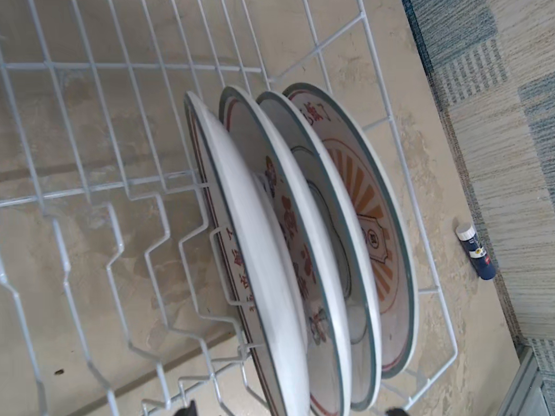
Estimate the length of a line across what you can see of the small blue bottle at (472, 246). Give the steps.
True size ≈ 10.2 cm
Edges: (461, 224), (490, 279)
Size in the image = √((490 − 461)² + (279 − 224)²) = 62 px
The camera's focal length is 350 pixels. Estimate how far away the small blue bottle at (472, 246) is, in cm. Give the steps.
Depth = focal length × true size ÷ size in the image = 350 × 10.2 ÷ 62 = 57.6 cm
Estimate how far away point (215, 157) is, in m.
0.135
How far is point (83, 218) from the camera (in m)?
0.250
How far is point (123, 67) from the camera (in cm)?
28.2
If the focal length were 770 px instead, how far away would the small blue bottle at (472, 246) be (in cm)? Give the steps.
Depth = focal length × true size ÷ size in the image = 770 × 10.2 ÷ 62 = 126.7 cm
